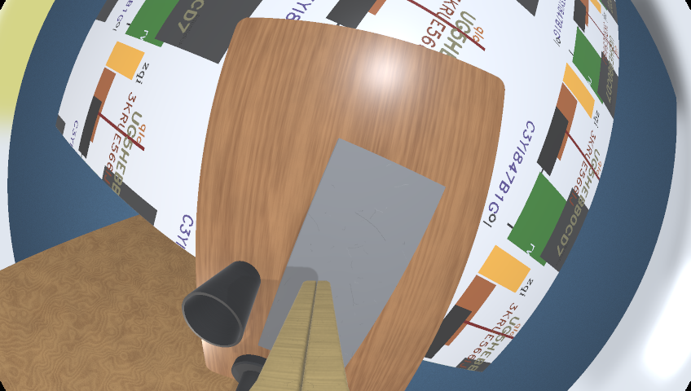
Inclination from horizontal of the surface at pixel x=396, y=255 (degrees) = 0 degrees
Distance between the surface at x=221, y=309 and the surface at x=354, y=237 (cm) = 22.5 cm
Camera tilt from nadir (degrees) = 9 degrees
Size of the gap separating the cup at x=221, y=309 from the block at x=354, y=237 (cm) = 3.7 cm
